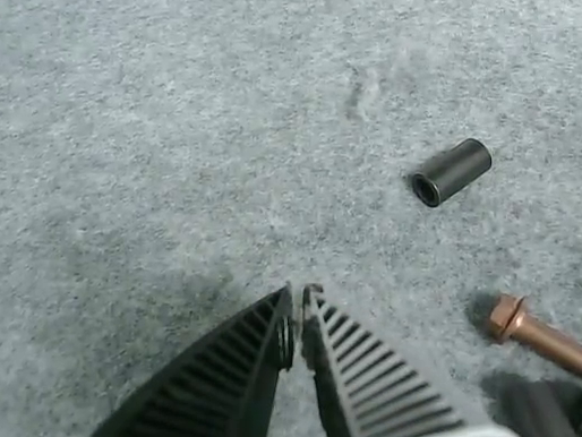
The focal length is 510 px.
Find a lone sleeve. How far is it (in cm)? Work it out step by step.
Pixel: (450, 171)
Edges: (416, 194), (485, 146)
Span in the image = sqrt((485 - 416)**2 + (194 - 146)**2) = 84 px
Actual span ~ 3.8 cm
Depth = focal length * actual span / span in the image = 510 * 3.8 / 84 = 23.1 cm
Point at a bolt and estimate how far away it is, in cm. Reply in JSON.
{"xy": [573, 358], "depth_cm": 18.0}
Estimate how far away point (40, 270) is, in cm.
23.3
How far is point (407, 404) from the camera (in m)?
0.087
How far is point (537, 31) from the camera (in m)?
0.307
